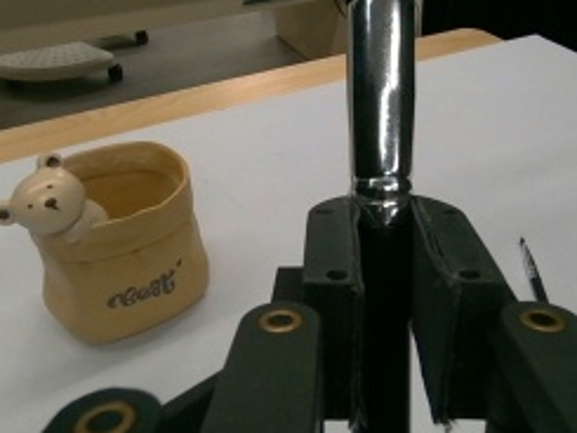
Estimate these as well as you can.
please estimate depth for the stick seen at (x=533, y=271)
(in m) About 0.297 metres.
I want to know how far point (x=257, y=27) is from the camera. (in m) The camera is 2.307 metres from point (x=257, y=27).
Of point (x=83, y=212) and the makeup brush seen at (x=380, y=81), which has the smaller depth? Looks like the makeup brush seen at (x=380, y=81).
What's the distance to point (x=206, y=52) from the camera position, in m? Somewhere near 2.084 metres.
